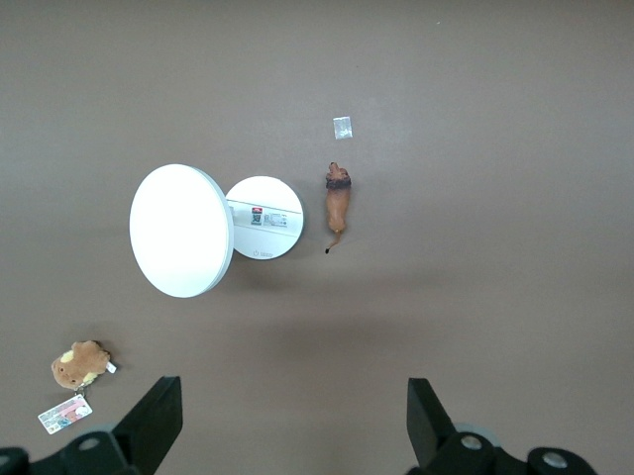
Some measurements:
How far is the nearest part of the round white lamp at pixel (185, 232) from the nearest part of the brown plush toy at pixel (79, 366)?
251 mm
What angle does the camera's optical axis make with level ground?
83 degrees
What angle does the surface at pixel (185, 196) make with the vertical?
68 degrees
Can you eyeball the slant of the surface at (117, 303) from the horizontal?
0 degrees
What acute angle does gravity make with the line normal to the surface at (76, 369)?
18 degrees
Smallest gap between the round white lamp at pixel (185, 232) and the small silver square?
99 mm
